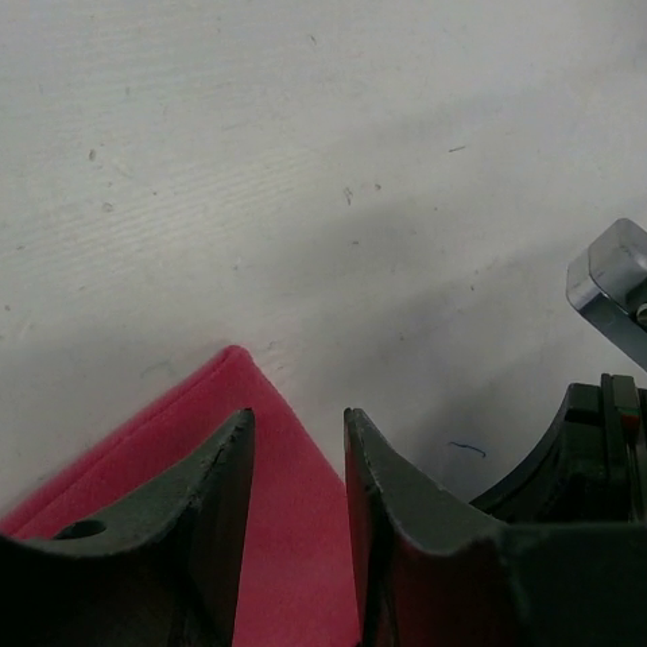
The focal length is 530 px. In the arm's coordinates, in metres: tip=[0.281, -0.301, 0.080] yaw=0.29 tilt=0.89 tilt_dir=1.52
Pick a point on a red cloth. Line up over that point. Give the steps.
Red cloth: at (298, 578)
Going straight down, the gripper lands at: (244, 386)
Gap right in the picture ≈ 0.019 m
Gap up in the picture ≈ -0.076 m
Picture right, in the arm's axes = (cos(yaw), sin(yaw)) = (cos(0.29), sin(0.29)) = (0.958, 0.286)
Picture up, in the arm's axes = (-sin(yaw), cos(yaw)) = (-0.286, 0.958)
Move = gap right * picture right + gap up * picture up = 0.019 * (0.958, 0.286) + (-0.076) * (-0.286, 0.958) = (0.040, -0.067) m
New position = tip + move = (0.281, -0.301) + (0.040, -0.067) = (0.321, -0.368) m
Length of the move = sqrt(0.040^2 + (-0.067)^2) = 0.078 m
Lined up to begin with (within 0.02 m)? 0.078 >= 0.02, so no
